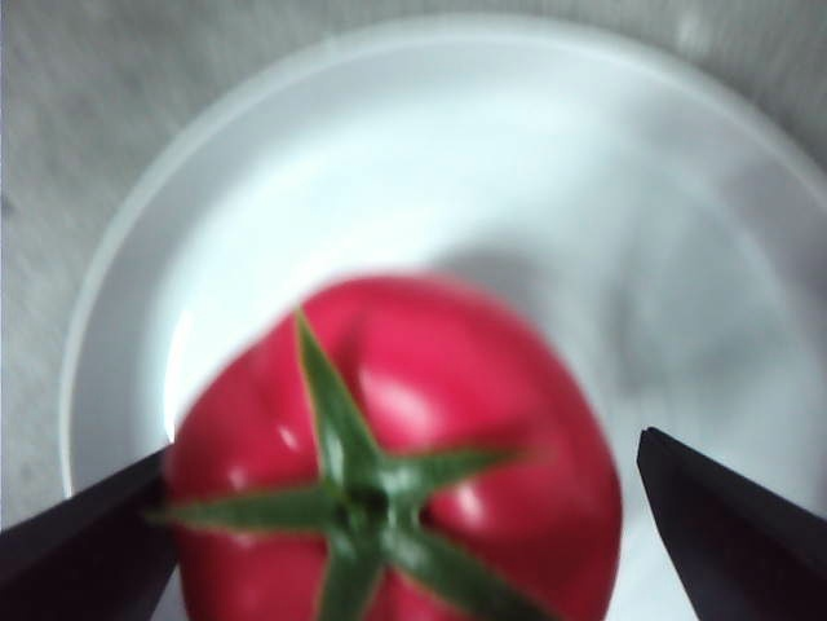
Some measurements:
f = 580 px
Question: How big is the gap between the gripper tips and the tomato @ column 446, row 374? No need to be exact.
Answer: Approx. 5 cm

